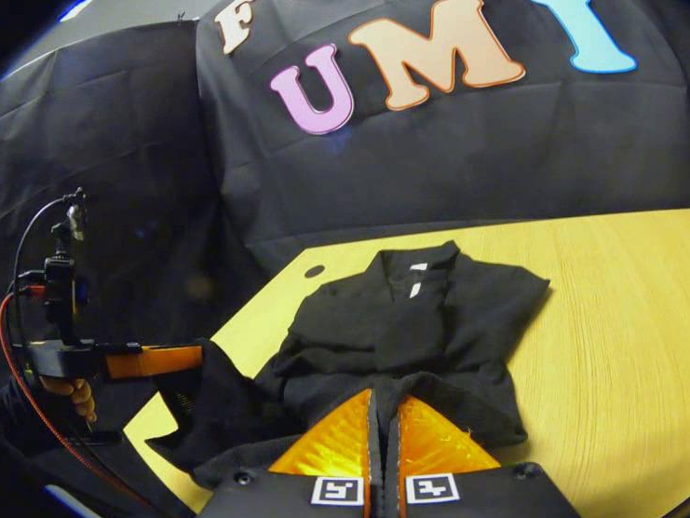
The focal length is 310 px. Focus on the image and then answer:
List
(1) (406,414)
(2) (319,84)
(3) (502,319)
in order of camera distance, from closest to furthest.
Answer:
(1) (406,414) → (3) (502,319) → (2) (319,84)

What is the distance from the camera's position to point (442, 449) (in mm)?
81

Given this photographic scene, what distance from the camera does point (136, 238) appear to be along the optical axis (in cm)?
89.2

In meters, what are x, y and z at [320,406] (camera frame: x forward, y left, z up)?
(0.312, 0.031, -0.188)

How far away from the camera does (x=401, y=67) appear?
24.71 inches

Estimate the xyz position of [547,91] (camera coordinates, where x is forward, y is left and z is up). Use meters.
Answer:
(0.468, -0.418, 0.435)

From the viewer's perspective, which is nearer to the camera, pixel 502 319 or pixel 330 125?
pixel 502 319

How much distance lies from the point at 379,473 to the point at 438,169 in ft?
2.568

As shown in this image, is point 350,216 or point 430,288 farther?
point 350,216

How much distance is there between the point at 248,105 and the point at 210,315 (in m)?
0.924

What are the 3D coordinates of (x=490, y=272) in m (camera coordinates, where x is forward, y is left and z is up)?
(0.437, -0.223, -0.019)

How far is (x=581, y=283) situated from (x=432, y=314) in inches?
9.52

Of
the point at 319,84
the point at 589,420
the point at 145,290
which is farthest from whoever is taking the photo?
the point at 145,290

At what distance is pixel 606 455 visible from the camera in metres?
0.128

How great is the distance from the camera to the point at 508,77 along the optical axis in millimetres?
503

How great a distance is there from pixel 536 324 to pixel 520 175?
1.560ft

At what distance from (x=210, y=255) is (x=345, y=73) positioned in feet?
2.961

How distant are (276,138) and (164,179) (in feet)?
1.455

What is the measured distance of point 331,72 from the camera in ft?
2.412

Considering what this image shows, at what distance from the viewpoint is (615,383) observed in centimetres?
18.6

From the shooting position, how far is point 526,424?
0.671ft

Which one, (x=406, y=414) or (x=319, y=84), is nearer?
(x=406, y=414)

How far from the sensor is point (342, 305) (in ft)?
1.538
